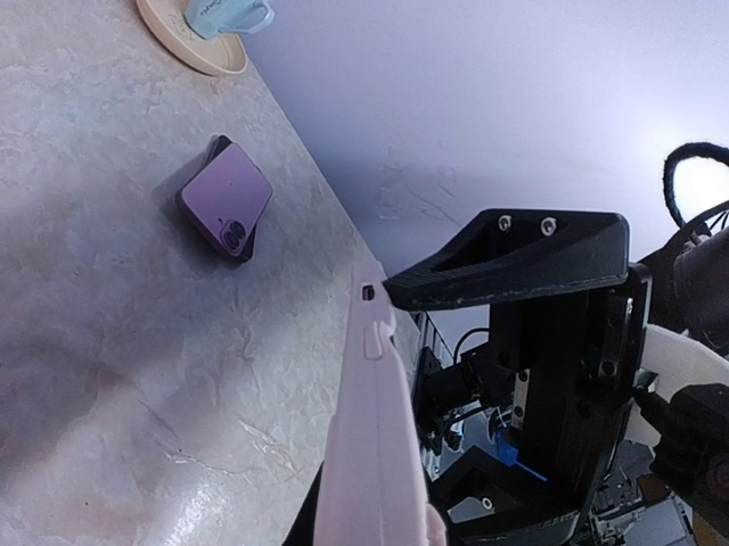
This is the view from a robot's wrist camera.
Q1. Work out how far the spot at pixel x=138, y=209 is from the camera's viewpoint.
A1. 25.5 centimeters

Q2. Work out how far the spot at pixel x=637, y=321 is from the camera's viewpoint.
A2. 12.5 centimeters

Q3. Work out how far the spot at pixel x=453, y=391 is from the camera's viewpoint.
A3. 52.9 centimeters

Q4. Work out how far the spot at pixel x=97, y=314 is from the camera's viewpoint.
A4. 19.3 centimeters

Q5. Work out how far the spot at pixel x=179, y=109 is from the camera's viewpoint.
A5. 35.1 centimeters

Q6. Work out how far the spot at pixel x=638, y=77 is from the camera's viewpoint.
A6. 53.0 centimeters

